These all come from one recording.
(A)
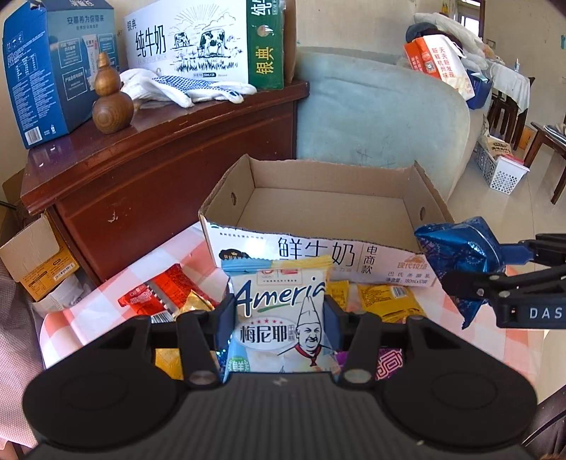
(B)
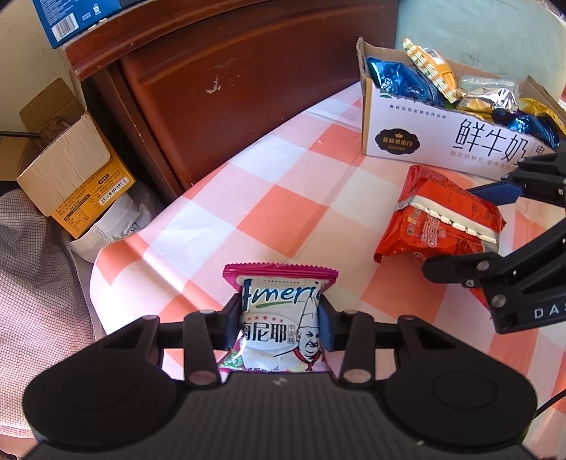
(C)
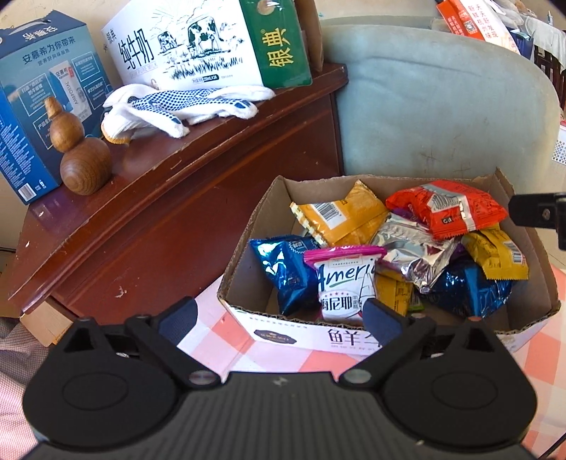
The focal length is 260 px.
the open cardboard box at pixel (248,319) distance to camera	214 millimetres.
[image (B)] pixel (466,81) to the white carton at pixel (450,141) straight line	114 millimetres.
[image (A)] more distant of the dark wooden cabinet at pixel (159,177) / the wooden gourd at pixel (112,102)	The dark wooden cabinet.
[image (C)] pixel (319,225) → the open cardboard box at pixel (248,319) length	102 millimetres.
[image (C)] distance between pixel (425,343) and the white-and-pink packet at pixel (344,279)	116 millimetres.
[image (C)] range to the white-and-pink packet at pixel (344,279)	191 millimetres.
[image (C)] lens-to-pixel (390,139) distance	329 millimetres.
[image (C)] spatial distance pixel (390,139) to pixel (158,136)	298 millimetres.
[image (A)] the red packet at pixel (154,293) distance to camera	262 millimetres.
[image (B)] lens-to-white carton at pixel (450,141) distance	189 millimetres.
